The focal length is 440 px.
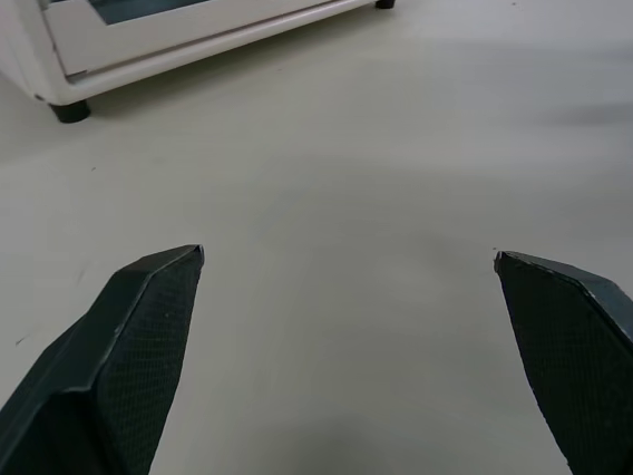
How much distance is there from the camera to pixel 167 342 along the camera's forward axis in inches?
3.10

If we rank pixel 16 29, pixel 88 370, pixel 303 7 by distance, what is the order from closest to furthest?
pixel 88 370 → pixel 16 29 → pixel 303 7

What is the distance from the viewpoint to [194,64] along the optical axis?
0.304 m

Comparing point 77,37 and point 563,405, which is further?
point 77,37

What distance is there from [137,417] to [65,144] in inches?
8.47

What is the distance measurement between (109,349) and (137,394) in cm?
1.1

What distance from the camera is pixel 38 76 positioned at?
8.60 inches

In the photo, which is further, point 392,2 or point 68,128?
point 392,2

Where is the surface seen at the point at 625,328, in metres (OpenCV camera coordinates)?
(0.046, 0.014, 0.064)

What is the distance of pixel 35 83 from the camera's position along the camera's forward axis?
226 millimetres

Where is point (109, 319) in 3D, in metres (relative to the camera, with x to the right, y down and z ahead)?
(-0.031, 0.012, 0.065)

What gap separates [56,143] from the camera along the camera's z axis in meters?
0.237

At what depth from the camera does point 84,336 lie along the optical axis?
6.3 cm

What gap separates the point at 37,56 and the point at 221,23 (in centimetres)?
9.9

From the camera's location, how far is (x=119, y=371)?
0.204 feet

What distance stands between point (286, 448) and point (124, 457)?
3.9 centimetres

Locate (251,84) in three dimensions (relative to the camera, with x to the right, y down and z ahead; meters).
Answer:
(-0.042, -0.098, 0.281)

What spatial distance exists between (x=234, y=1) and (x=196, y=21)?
0.029 m

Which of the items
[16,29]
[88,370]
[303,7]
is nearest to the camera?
[88,370]

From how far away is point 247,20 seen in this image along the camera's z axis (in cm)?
26.6

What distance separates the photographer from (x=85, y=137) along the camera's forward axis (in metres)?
0.240

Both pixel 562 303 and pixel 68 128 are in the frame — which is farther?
pixel 68 128
